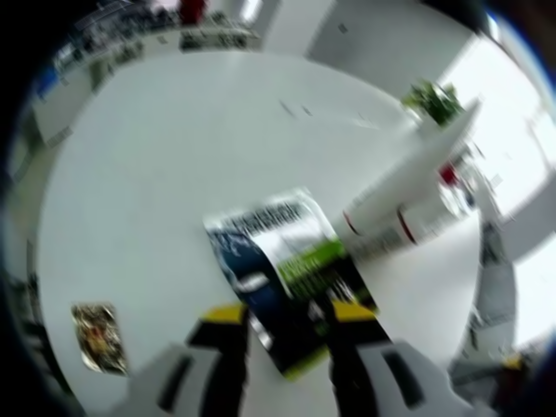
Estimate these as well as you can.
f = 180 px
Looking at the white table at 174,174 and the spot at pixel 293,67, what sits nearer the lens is the white table at 174,174.
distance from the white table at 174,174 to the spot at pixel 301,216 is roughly 0.13 m
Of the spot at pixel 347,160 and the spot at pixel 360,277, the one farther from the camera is the spot at pixel 347,160.
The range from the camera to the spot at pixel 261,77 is 0.33 m.
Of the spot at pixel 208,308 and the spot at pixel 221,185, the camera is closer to the spot at pixel 208,308.
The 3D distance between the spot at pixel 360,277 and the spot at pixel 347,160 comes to 0.17 m.
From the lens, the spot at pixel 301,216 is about 0.18 m away.
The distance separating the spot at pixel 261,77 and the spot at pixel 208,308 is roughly 0.45 m.
